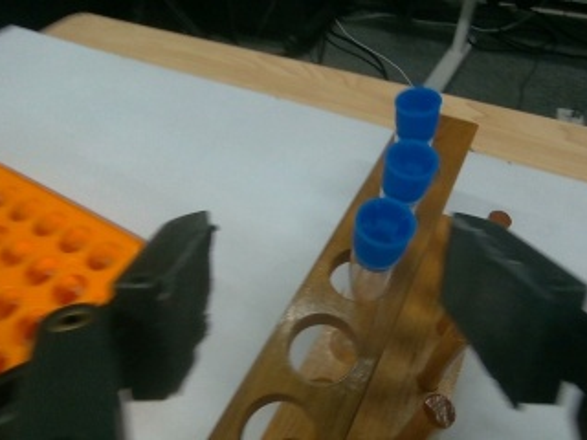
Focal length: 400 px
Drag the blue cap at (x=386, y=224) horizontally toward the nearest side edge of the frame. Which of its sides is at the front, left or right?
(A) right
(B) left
A
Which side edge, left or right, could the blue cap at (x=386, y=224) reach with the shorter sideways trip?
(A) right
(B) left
A
